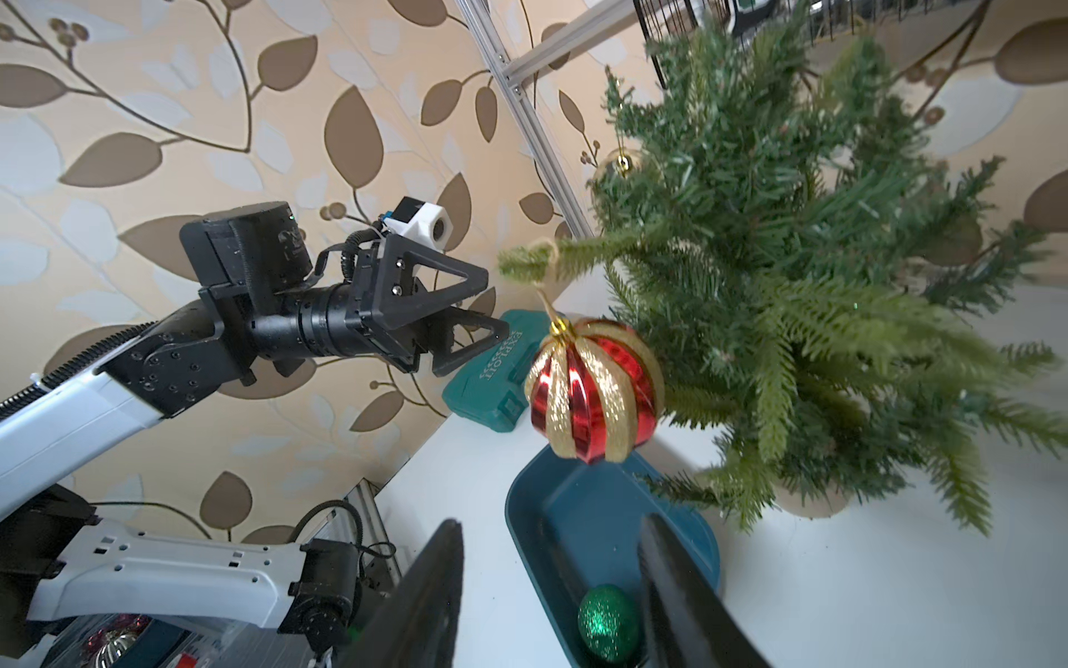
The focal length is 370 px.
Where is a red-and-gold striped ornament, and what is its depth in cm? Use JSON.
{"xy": [595, 379], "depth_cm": 18.2}
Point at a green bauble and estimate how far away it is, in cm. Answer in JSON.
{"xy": [609, 627], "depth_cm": 34.8}
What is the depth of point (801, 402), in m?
0.194
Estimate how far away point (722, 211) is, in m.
0.209
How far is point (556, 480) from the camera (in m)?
0.529
